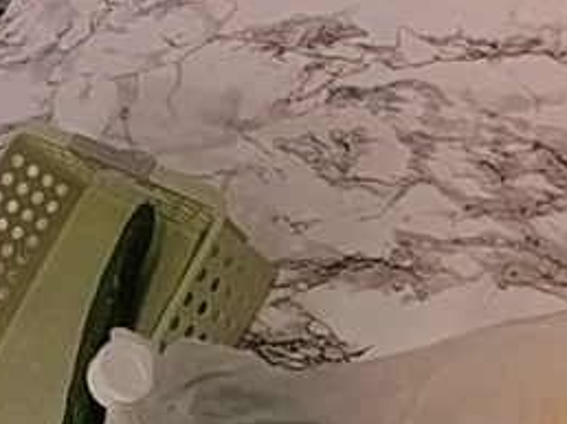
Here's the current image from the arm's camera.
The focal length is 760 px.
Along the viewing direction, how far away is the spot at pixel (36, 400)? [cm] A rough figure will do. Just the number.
51
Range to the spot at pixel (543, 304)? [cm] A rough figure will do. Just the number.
39
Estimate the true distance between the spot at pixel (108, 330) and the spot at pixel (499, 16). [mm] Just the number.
327
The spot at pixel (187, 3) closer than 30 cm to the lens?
no
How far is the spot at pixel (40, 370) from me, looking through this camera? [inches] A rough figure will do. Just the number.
20
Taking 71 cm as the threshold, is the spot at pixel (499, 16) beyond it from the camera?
no
